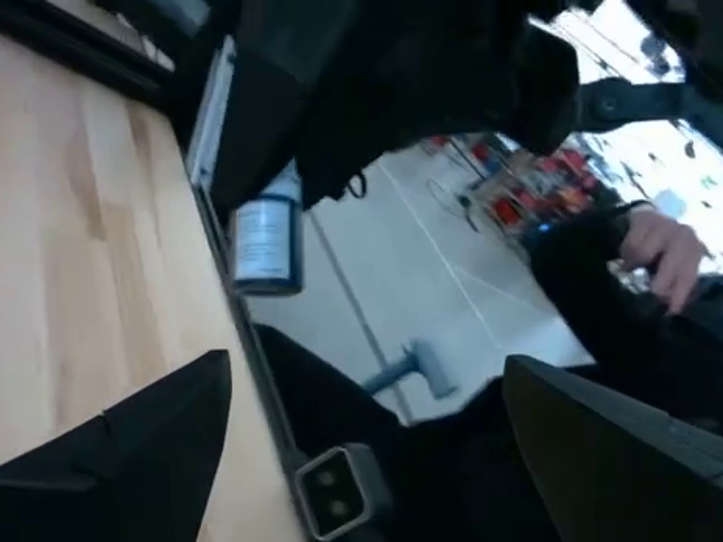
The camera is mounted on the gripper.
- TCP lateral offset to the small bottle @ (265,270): Left 2.4 centimetres
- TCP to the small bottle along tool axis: 1.9 centimetres
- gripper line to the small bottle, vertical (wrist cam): Up 1.7 centimetres
